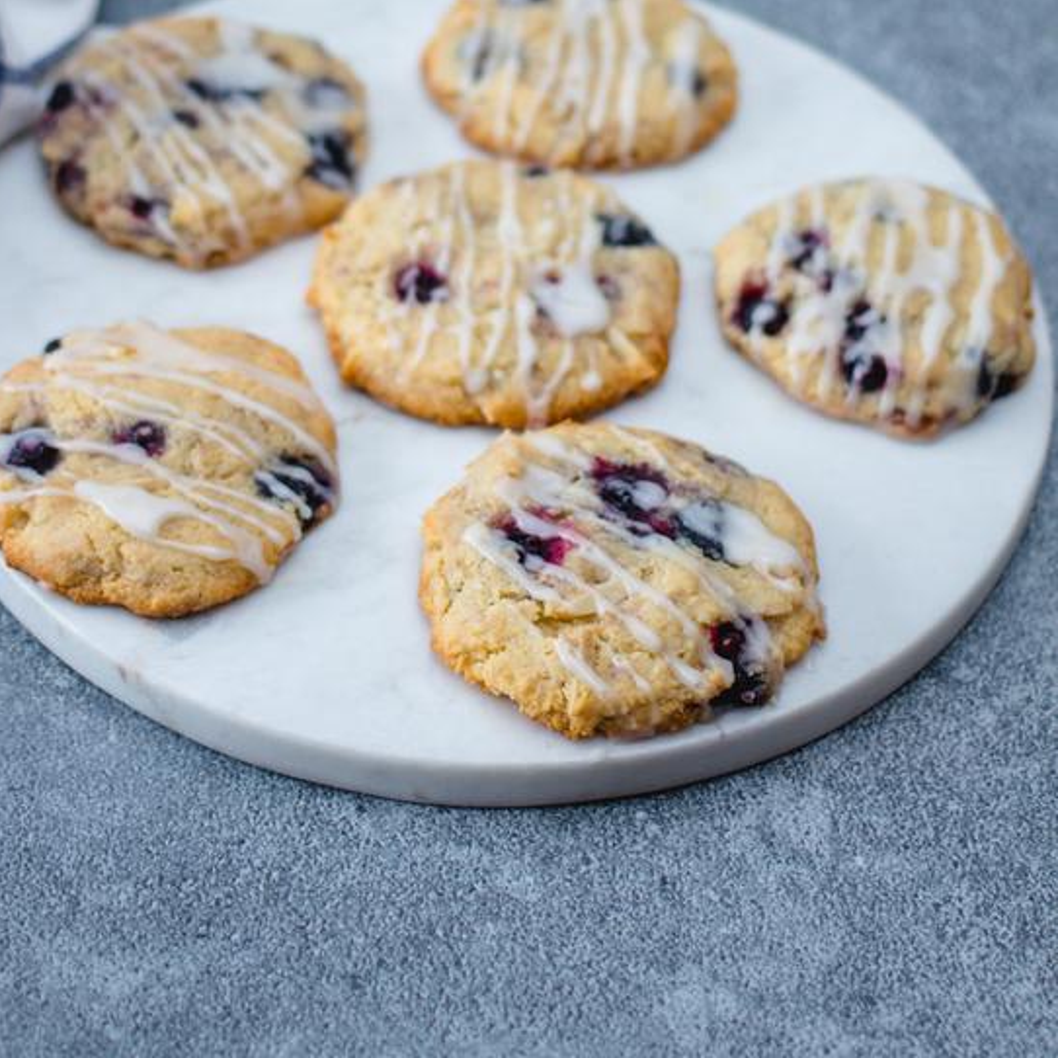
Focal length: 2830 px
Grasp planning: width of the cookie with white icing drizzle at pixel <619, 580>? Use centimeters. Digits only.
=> 8.3
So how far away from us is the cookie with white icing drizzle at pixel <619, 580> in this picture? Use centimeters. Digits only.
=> 58.8
